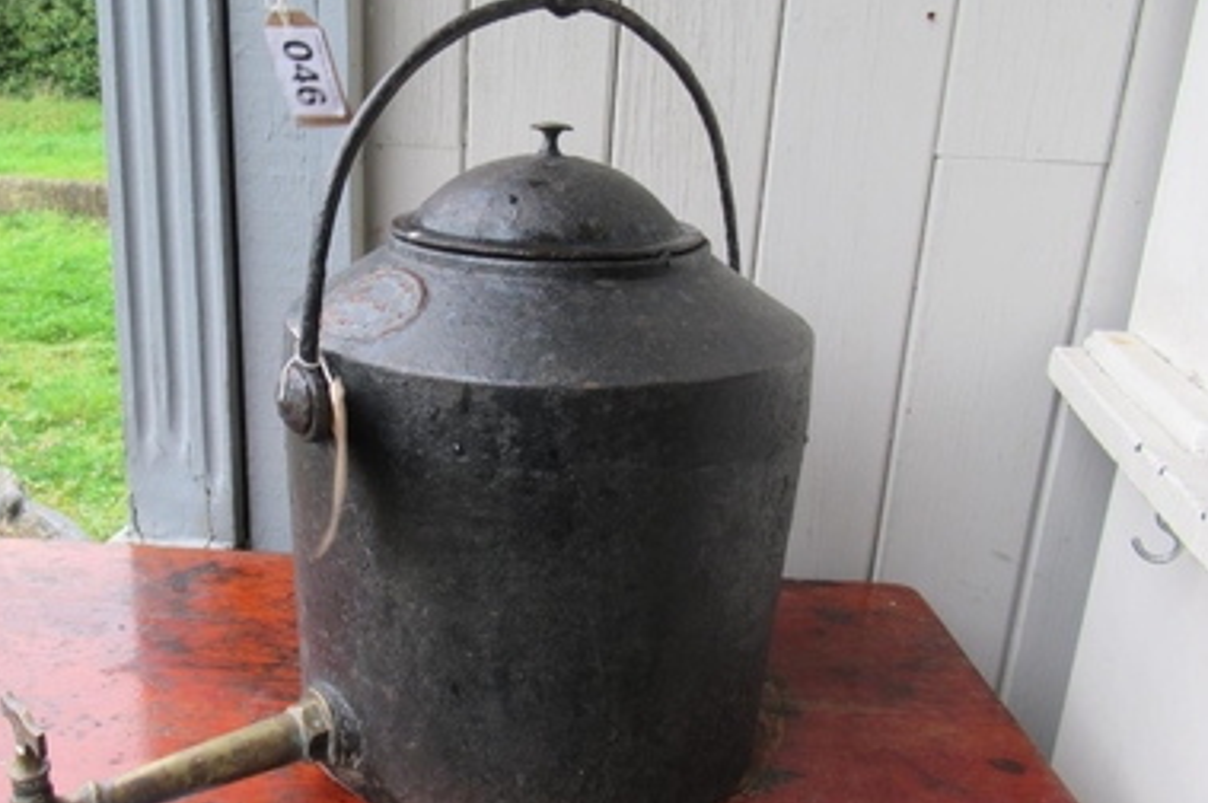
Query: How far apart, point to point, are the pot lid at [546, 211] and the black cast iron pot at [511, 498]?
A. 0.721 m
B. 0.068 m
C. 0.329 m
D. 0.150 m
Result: D
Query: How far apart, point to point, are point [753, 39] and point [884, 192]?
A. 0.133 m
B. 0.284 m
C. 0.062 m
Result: A
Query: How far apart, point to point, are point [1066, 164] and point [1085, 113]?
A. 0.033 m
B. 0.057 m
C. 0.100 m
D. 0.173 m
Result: A
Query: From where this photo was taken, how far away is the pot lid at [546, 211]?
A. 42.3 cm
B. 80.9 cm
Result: B
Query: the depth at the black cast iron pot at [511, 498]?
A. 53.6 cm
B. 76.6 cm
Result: B
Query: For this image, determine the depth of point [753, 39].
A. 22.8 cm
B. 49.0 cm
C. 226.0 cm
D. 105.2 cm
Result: D
